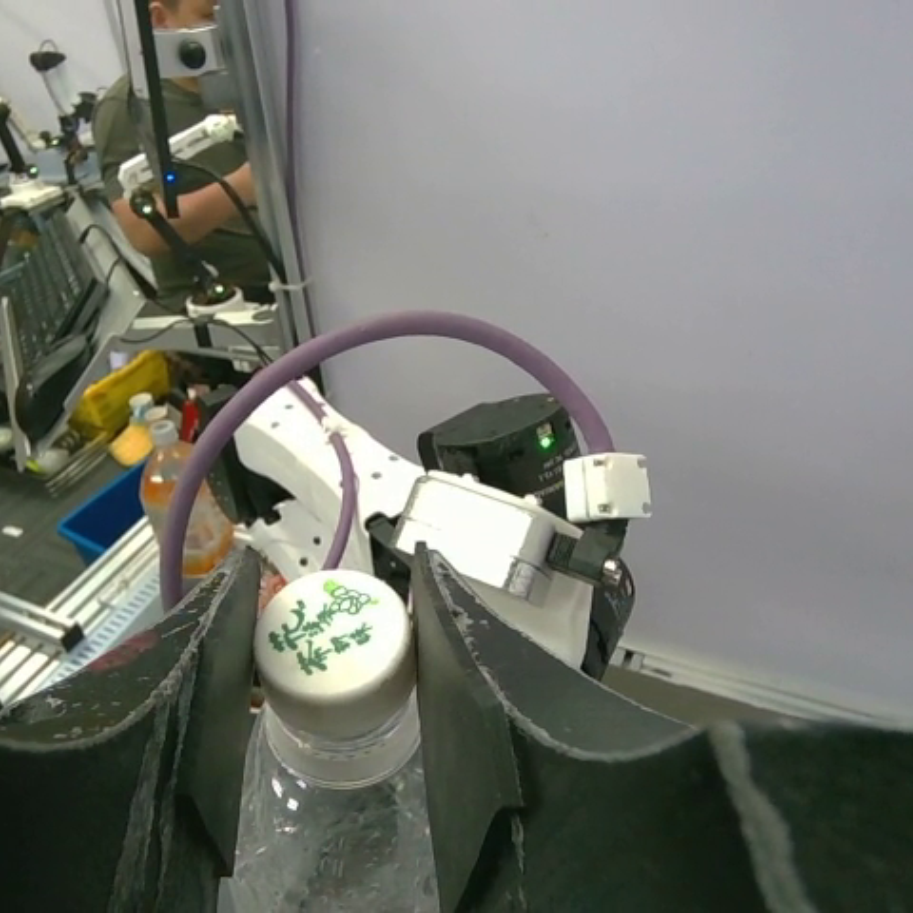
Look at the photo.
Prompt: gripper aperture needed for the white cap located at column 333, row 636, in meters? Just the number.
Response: 0.027

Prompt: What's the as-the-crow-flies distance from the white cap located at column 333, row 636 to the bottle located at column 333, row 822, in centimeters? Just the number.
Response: 4.4

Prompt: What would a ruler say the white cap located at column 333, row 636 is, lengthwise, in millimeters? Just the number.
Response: 39

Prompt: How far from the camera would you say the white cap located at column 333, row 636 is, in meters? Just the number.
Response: 0.131

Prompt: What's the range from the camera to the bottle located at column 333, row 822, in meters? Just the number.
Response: 0.147

